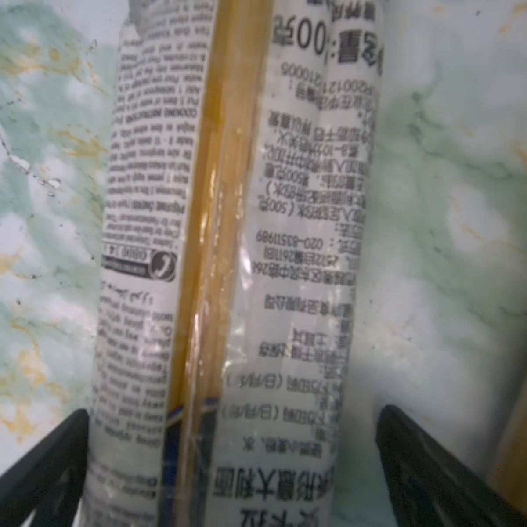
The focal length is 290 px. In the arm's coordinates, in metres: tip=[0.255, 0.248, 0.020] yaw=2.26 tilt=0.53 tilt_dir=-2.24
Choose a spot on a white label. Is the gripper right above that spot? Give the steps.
White label: at (270, 476)
Going straight down, the gripper lands at: (230, 423)
Error right in the picture ≈ 0.013 m
Error up in the picture ≈ -0.002 m
Picture right, in the arm's axes = (cos(yaw), sin(yaw)) = (cos(2.26), sin(2.26)) = (-0.636, 0.772)
Picture up, in the arm's axes = (-sin(yaw), cos(yaw)) = (-0.772, -0.636)
Move = error right * picture right + error up * picture up = 0.013 * (-0.636, 0.772) + (-0.002) * (-0.772, -0.636) = (-0.007, 0.011) m
Goal = tip + move = (0.255, 0.248) + (-0.007, 0.011) = (0.248, 0.259) m
Distance to move = sqrt((-0.007)^2 + 0.011^2) = 0.013 m
Lined up (within 0.02 m)? 0.013 < 0.02, so yes
